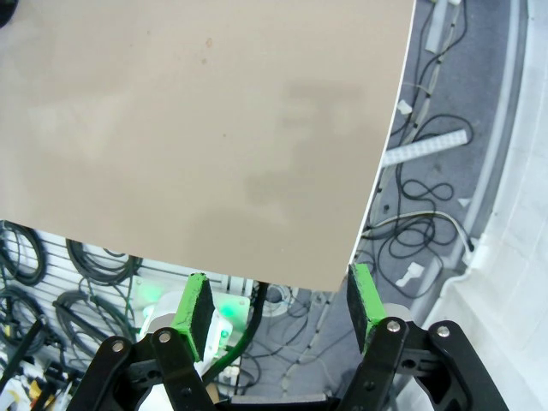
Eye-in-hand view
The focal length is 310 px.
| depth of the spot at [408, 265] | 1281 millimetres |
| the spot at [334, 102] z-depth | 337 millimetres |
| distance from camera to the spot at [438, 155] | 1114 millimetres |
| the spot at [249, 14] vs the spot at [330, 248] nearer camera | the spot at [249, 14] |
| the spot at [78, 14] distance from lens | 284 millimetres |
| the spot at [455, 368] depth | 76 millimetres |
